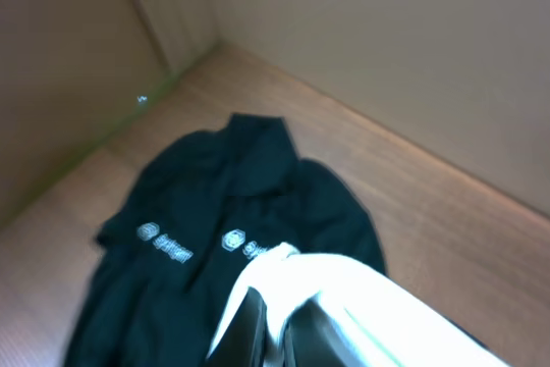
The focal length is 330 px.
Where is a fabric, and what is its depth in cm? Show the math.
Location: (229, 198)
Opposite edges: (85, 303), (337, 179)
Apparent size = √((337 − 85)² + (303 − 179)²) = 281 px
Actual size ≈ 35.1 cm
Distance from the camera = focal length × actual size / apparent size = 330 × 35.1 / 281 = 41.2 cm
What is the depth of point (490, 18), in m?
0.26
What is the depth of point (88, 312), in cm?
39.4
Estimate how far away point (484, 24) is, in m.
0.27
